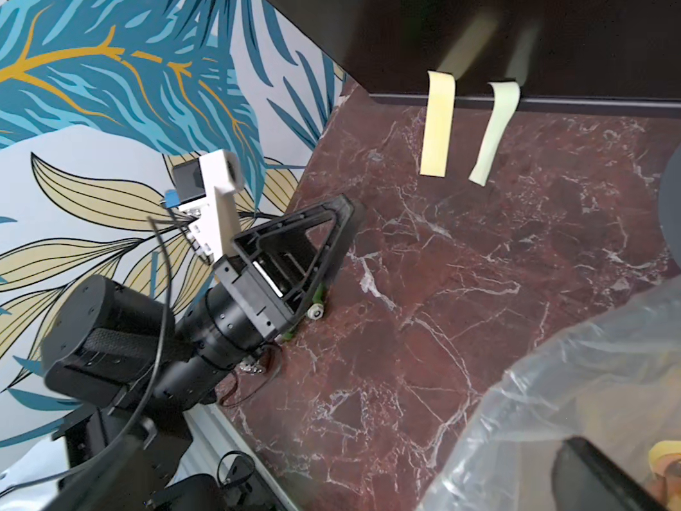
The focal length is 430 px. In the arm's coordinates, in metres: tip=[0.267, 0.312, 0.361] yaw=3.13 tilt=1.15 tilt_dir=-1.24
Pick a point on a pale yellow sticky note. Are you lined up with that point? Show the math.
Pale yellow sticky note: at (438, 123)
Spot straight below the gripper: (502, 480)
Gap right in the image ≈ -0.029 m
Gap up in the image ≈ 0.222 m
Image right, in the arm's axes = (cos(yaw), sin(yaw)) = (cos(3.13), sin(3.13)) = (-1.000, 0.012)
Image up, in the arm's axes = (-sin(yaw), cos(yaw)) = (-0.012, -1.000)
Move = gap right × image right + gap up × image up = -0.029 × (-1.000, 0.012) + 0.222 × (-0.012, -1.000) = (0.026, -0.222) m
New position = tip + move = (0.267, 0.312) + (0.026, -0.222) = (0.293, 0.090) m
Distance to move = √(0.026² + (-0.222)²) = 0.224 m
Lined up (within 0.02 m)? 0.224 ≥ 0.02, so no
